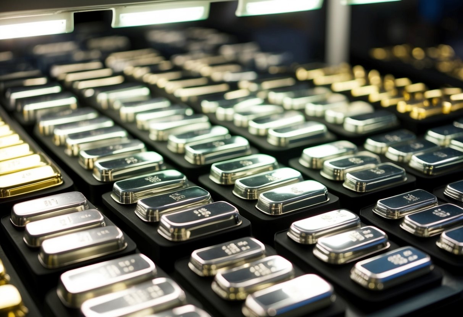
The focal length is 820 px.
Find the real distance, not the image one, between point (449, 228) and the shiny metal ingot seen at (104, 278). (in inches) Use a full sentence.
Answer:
Point (449, 228) and the shiny metal ingot seen at (104, 278) sit about 12.1 in from each other.
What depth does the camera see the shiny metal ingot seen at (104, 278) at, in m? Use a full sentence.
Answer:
The camera sees the shiny metal ingot seen at (104, 278) at a depth of 0.647 m.
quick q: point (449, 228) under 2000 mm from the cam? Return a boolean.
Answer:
true
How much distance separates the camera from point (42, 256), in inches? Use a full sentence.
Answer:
The camera is separated from point (42, 256) by 26.7 in.
